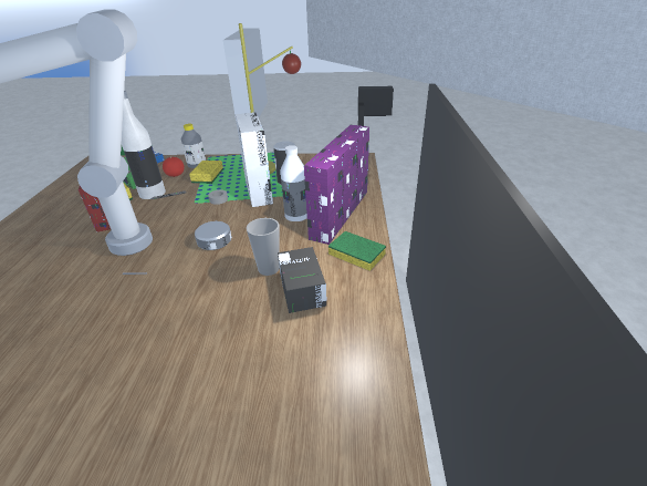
Q1. Compare the depth of the spot at <274, 197> and the cup at pixel <264, 244>. Which is farther?
A1. spot at <274, 197>

Q2. What distance is the bottle at pixel <141, 155> from the camera at? [inches] Number only.
A2. 43.1

Q3. What's the camera depth reading for the spot at <200, 172>? [inches] Number only.
A3. 48.8

Q4. If I'm looking through this camera, how far away is the box at pixel <254, 158>? [inches] Number only.
A4. 40.6

Q5. Checking: how far is the spot at <352, 182> from my camera right now? [inches] Number only.
A5. 39.8

Q6. Can you estimate how far the bottle at pixel <141, 155> is from the cup at pixel <264, 244>? [inches] Number only.
A6. 21.4

